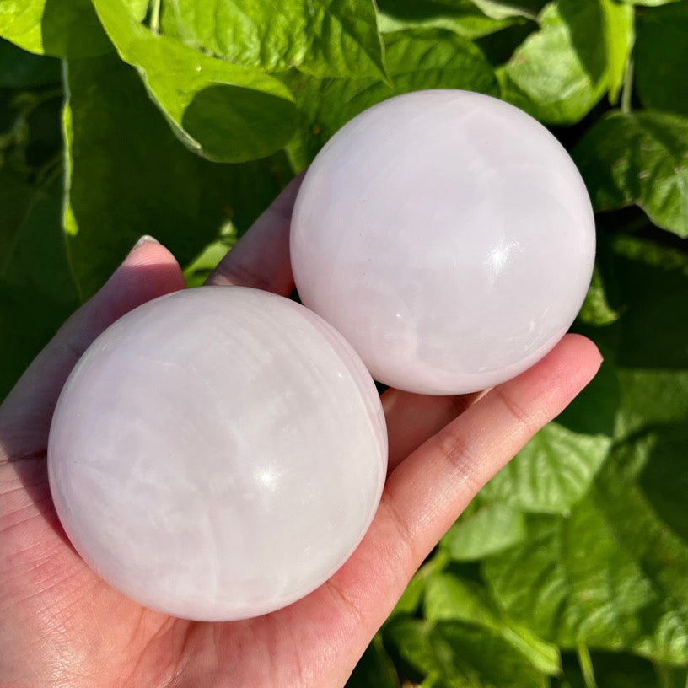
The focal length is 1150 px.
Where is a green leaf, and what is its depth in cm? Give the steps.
Position in the image: (142, 177)
Edge pixels: (67, 106), (212, 239)
Span in pixels = √((212 − 67)² + (239 − 106)²) = 197 px
Actual span ≈ 5.4 cm
Distance from the camera = focal length × actual span / span in pixels = 1150 × 5.4 / 197 = 31.5 cm
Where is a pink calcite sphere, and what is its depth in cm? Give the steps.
Position in the image: (217, 454)
Edge pixels: (71, 537), (364, 368)
Span in pixels = √((364 − 71)² + (537 − 368)²) = 338 px
Actual span ≈ 7.2 cm
Distance from the camera = focal length × actual span / span in pixels = 1150 × 7.2 / 338 = 24.5 cm
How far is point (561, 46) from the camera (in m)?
0.308
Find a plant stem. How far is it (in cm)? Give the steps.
Position in the image: (627, 86)
Edge pixels: (626, 114), (631, 55)
Span in pixels = √((631 − 626)² + (114 − 55)²) = 59 px
Actual span ≈ 1.7 cm
Distance from the camera = focal length × actual span / span in pixels = 1150 × 1.7 / 59 = 33.1 cm
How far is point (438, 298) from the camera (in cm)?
25.9
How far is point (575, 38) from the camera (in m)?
0.308
